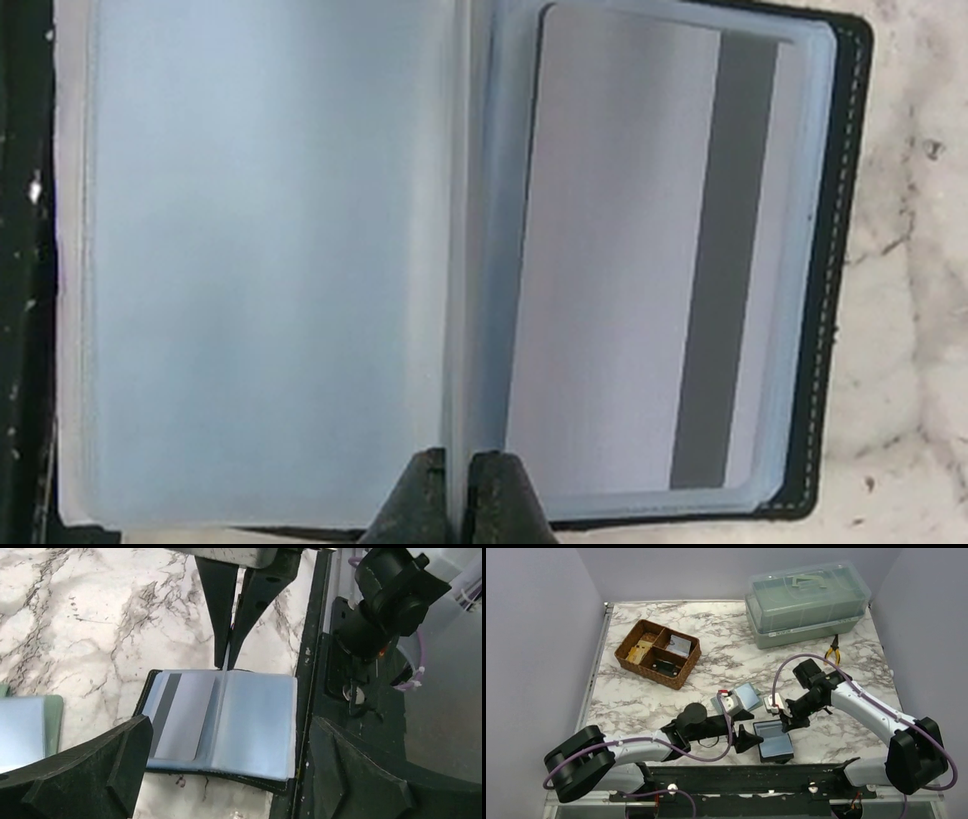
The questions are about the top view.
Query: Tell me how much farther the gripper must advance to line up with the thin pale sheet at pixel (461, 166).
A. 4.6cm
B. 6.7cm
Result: A.
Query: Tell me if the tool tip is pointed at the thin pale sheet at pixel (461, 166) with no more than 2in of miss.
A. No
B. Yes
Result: B.
